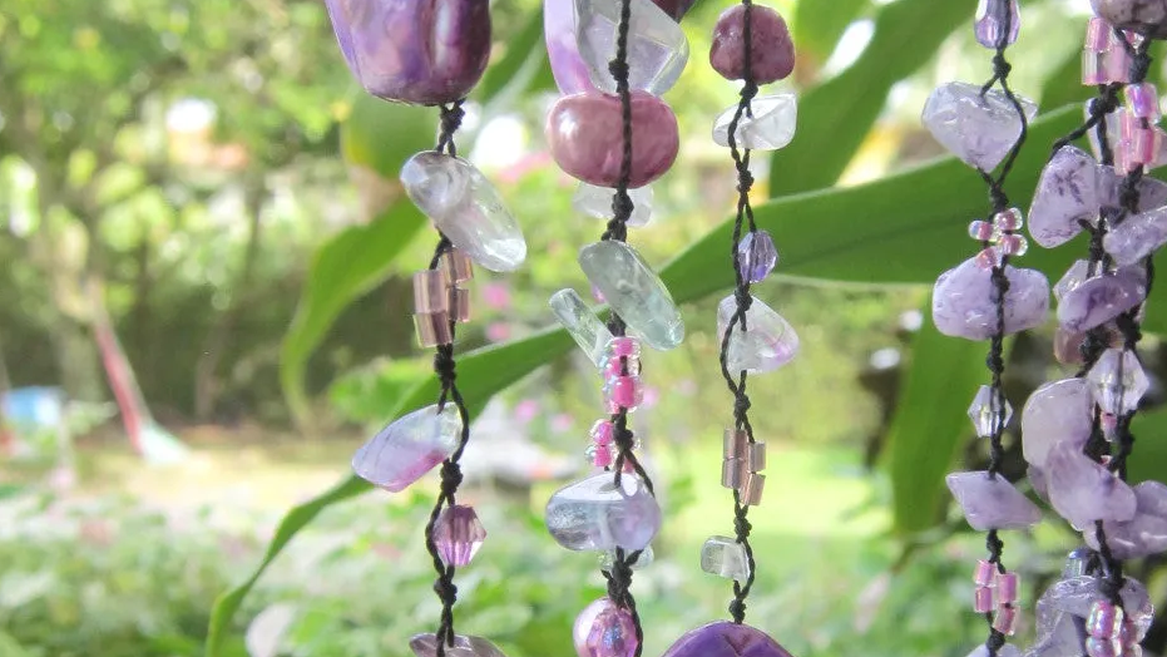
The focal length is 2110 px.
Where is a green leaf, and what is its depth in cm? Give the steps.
Location: (344, 286)
Endpoints: (280, 385), (405, 197)
Apparent span = sqrt((405 - 280)**2 + (385 - 197)**2) = 226 px
Actual span ~ 10.0 cm
Depth = focal length * actual span / apparent span = 2110 * 10.0 / 226 = 93.4 cm
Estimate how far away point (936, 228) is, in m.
0.601
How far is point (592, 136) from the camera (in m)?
0.487
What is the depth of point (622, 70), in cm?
48.0
